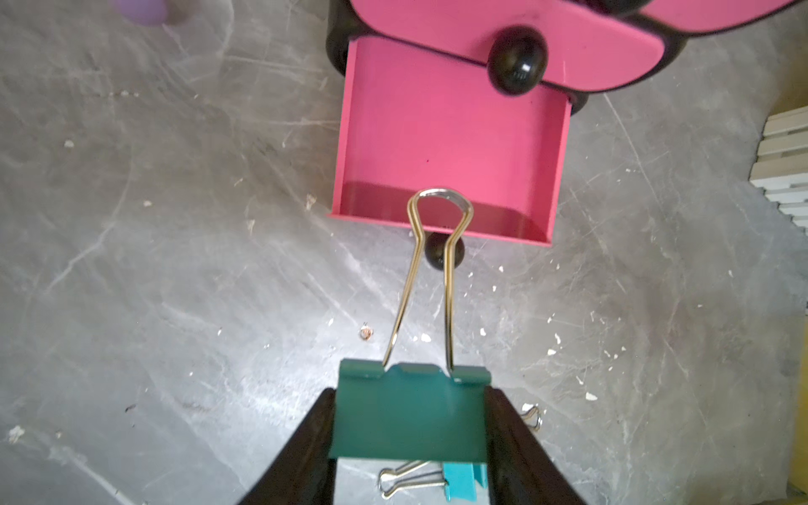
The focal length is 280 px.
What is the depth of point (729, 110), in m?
0.350
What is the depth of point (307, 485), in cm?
6.8
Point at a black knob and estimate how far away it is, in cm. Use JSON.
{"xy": [517, 57], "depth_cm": 14.2}
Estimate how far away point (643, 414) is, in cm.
31.5
